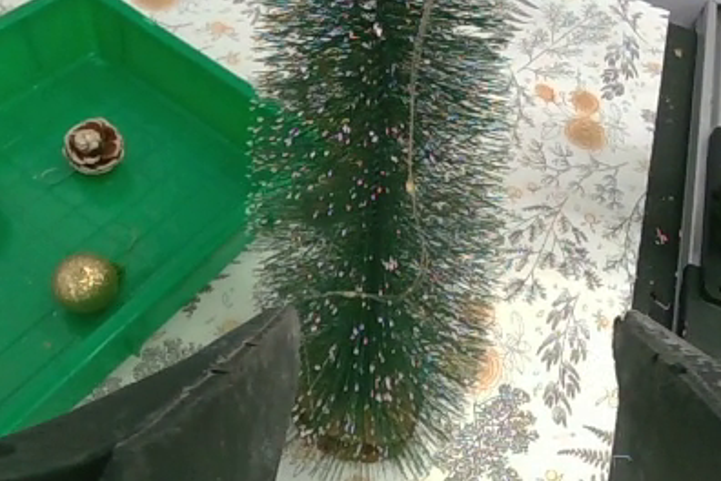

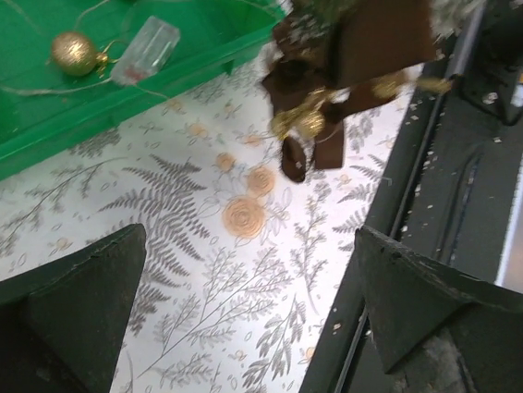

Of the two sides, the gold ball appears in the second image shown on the left.
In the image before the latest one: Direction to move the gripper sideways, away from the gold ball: right.
